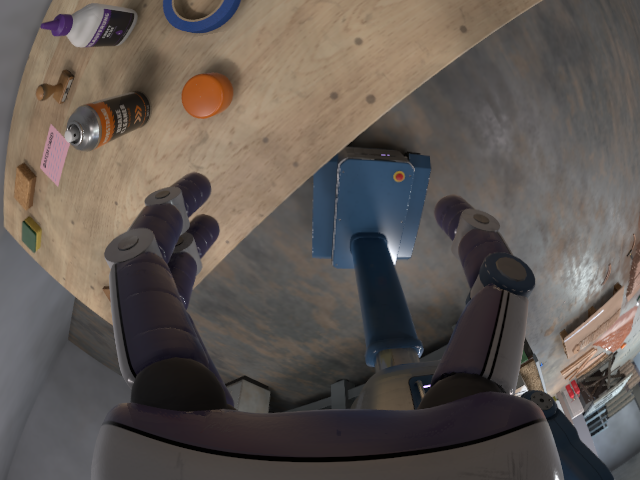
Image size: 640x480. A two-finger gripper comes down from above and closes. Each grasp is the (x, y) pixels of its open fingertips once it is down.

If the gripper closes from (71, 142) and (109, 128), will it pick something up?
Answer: Yes

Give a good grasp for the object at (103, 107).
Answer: [[81, 101], [90, 157]]

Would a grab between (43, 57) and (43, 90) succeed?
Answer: No

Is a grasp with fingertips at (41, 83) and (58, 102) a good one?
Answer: Yes

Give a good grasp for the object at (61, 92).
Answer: [[49, 72], [52, 106]]

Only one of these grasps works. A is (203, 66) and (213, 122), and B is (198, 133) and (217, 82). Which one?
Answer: A

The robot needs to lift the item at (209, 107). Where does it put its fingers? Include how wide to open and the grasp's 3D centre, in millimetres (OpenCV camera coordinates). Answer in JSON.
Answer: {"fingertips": [[205, 67], [215, 121]], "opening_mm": 84, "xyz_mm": [-156, -207, 333]}

